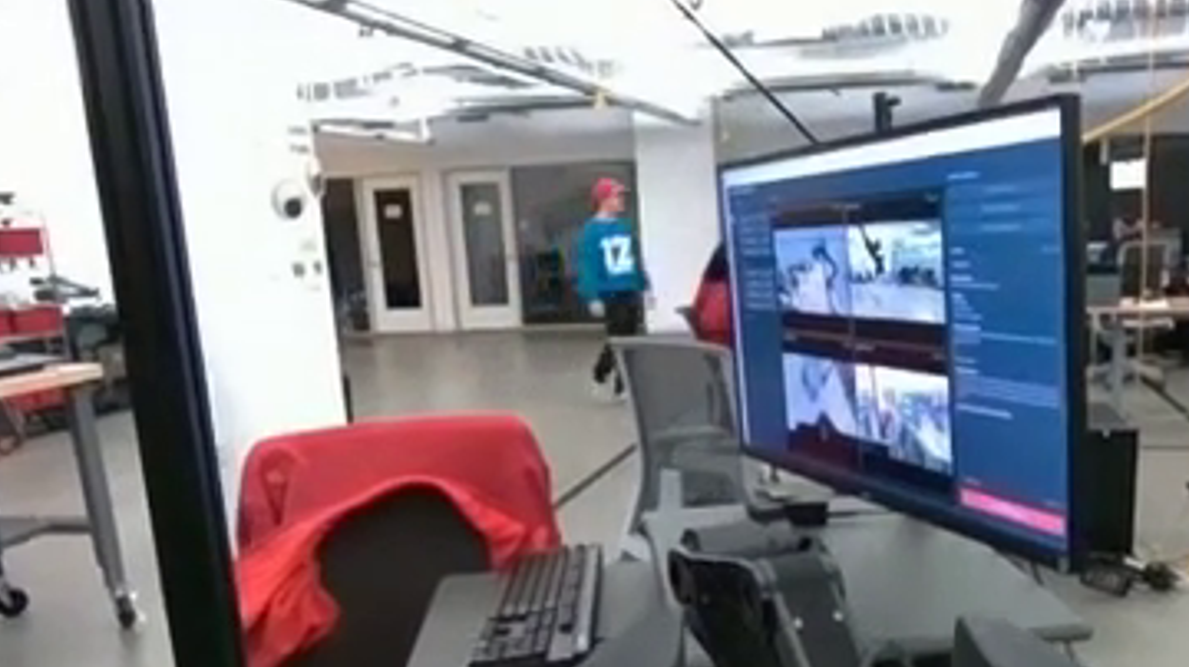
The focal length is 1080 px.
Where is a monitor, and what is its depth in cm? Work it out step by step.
Position in the image: (903, 239)
Edge pixels: (899, 134), (909, 514)
Apparent span = sqrt((909 - 899)^2 + (514 - 134)^2) = 380 px
Actual span: about 40.4 cm
Depth = focal length * actual span / apparent span = 1080 * 40.4 / 380 = 114.8 cm
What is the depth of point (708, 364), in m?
2.744
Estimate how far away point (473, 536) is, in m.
1.743
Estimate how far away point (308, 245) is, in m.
4.275
